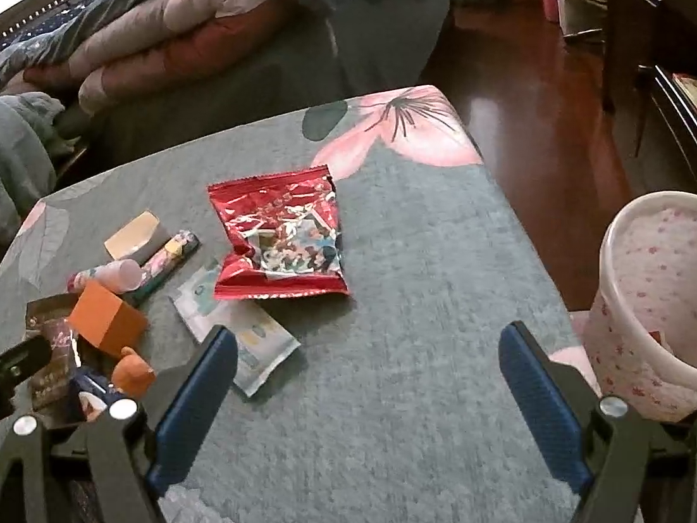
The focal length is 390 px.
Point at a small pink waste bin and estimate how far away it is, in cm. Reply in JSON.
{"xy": [686, 273], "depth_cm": 35.9}
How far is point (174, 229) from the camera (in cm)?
29.6
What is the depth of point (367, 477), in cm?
14.4
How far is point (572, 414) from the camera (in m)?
0.067
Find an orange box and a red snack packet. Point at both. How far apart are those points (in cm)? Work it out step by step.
Orange box: at (110, 324), depth ≈ 18.9 cm
Red snack packet: at (282, 221), depth ≈ 25.3 cm
Offset across the image ≈ 11.5 cm
Depth offset = 25.3 - 18.9 = 6.4 cm
Straight-line distance = √(offset across the image² + depth offset²) = √(11.5² + 6.4²) = 13.2 cm
